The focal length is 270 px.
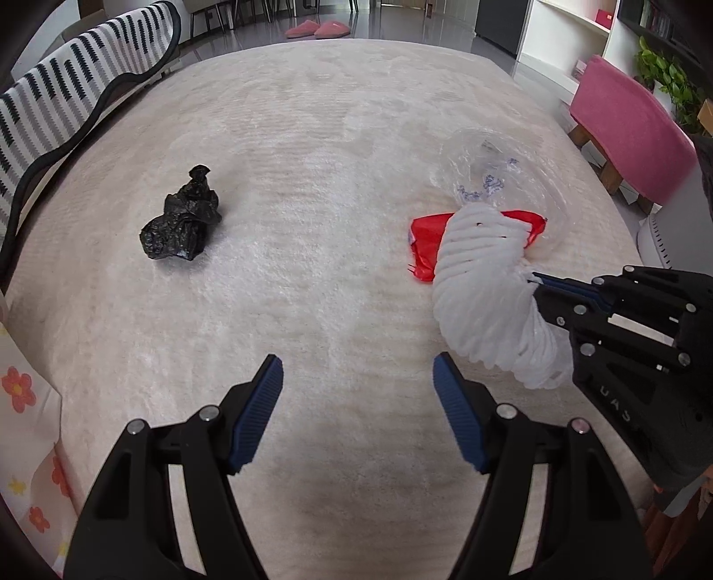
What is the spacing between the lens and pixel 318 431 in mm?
173

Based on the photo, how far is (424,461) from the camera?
16.3 centimetres

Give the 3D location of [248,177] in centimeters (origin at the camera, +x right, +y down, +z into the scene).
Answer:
(-13.4, -13.5, 29.5)

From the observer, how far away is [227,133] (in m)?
0.356

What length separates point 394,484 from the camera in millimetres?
155

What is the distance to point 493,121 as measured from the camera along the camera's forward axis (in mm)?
390

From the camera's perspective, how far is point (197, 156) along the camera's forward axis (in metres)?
0.328

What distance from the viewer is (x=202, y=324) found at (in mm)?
208

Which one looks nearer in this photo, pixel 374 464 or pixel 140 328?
pixel 374 464

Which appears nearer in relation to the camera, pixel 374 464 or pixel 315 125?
pixel 374 464

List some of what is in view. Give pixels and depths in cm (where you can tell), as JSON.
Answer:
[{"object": "striped cushion", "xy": [67, 89]}, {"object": "black bag", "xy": [180, 219], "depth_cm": 20.6}, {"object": "red wrapper", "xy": [425, 241], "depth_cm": 23.4}, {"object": "pink bench", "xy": [632, 133]}, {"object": "foam net", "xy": [481, 277]}]

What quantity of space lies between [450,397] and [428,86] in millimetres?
603

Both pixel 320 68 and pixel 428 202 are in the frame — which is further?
pixel 320 68

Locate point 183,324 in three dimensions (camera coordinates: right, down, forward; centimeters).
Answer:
(-15.7, 3.2, 20.8)

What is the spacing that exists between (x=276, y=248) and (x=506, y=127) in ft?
1.491

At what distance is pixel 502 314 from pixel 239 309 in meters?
0.196

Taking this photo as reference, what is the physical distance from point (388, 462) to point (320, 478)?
0.049 m

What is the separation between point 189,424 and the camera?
0.067m
